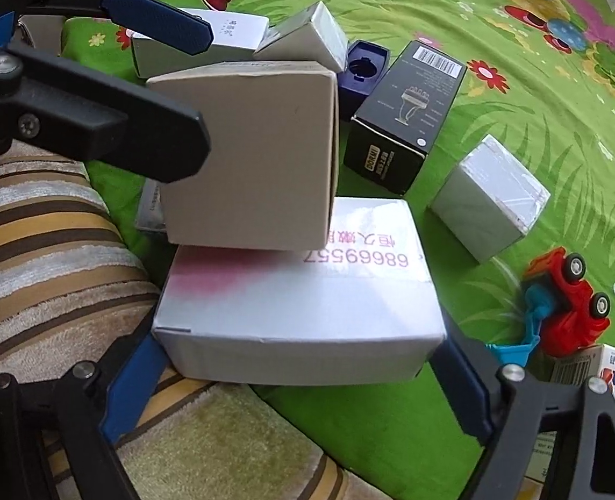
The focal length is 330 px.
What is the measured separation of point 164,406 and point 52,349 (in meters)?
0.042

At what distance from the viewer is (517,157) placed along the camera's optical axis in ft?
0.590

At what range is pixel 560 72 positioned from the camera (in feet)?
0.735

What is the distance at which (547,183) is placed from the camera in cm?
17.3

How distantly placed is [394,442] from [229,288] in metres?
0.101

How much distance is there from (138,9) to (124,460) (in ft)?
0.580

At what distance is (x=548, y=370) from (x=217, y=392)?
161 millimetres

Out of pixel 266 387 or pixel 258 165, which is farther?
pixel 266 387

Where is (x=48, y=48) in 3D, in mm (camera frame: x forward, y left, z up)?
(406, 512, 375)

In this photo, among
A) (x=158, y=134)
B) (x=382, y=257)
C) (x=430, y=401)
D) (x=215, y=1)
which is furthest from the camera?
(x=215, y=1)

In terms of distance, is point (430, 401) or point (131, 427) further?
point (430, 401)

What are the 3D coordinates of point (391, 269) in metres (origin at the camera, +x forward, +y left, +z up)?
(0.106, -0.027, -0.007)

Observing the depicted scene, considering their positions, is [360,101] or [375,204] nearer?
[375,204]

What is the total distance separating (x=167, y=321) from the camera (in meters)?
0.091

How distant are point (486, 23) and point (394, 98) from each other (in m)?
0.234

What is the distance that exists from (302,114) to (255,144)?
0.046ft

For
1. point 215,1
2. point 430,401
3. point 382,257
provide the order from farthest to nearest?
point 215,1 → point 430,401 → point 382,257

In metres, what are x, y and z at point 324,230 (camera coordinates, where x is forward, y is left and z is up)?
(0.094, -0.005, 0.006)

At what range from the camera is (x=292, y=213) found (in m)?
0.091

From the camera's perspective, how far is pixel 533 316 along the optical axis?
0.427ft

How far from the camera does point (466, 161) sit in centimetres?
12.9

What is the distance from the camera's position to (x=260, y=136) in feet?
0.255

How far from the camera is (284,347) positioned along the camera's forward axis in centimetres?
9.2
